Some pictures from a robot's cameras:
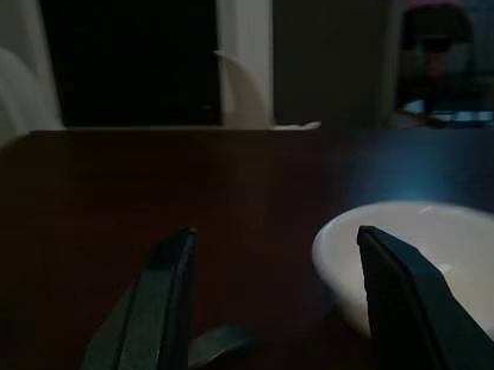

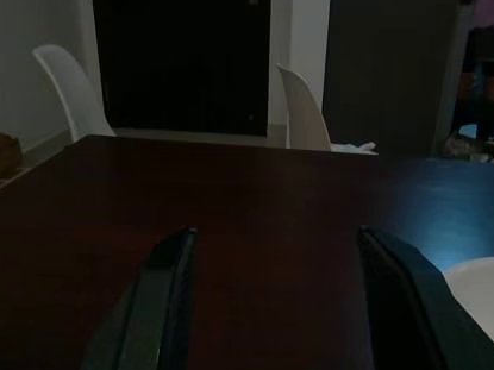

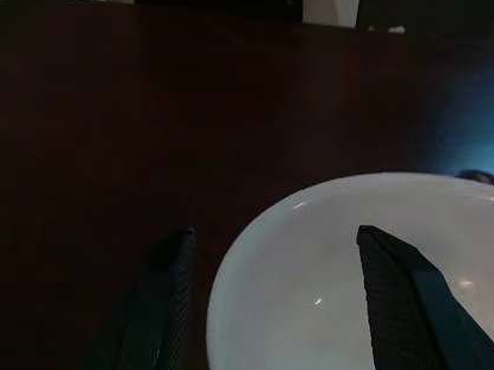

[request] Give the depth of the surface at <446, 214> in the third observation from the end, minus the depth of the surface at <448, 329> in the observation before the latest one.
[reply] 28.7 cm
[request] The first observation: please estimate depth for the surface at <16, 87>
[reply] 117.6 cm
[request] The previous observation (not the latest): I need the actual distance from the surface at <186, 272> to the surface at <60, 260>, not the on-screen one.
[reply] 35.3 cm
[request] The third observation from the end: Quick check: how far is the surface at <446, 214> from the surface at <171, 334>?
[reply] 32.8 cm
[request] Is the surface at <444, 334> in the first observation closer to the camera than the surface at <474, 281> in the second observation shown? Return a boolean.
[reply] True
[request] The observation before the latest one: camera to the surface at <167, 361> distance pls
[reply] 7.1 cm
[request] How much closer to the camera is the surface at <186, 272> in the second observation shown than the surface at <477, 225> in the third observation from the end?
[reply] 26.2 cm
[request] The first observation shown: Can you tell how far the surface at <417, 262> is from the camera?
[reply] 8.9 cm
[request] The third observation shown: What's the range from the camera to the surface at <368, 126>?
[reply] 31.6 cm
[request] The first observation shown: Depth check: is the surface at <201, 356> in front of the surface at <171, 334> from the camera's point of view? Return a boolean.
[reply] False
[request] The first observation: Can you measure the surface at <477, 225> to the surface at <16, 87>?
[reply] 113.3 cm
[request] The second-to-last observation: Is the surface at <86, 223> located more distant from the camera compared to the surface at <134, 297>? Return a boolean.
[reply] True
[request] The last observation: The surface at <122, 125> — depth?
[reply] 30.8 cm
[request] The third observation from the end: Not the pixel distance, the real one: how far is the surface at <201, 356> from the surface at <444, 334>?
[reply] 23.6 cm
